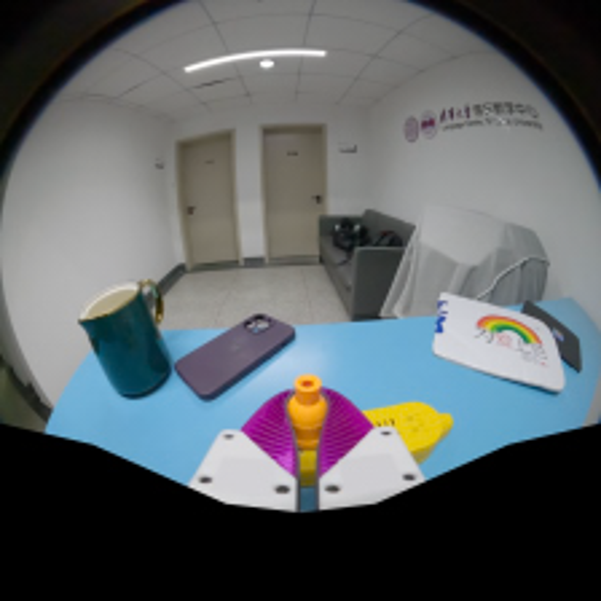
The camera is 20.1cm above the table.
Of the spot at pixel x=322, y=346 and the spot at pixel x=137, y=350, the spot at pixel x=137, y=350 is higher.
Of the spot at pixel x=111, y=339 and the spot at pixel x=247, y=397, the spot at pixel x=247, y=397 is lower.
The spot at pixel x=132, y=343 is 7.2cm above the table.
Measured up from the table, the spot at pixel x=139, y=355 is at 5.6cm.
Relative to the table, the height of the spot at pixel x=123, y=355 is 6.5cm.
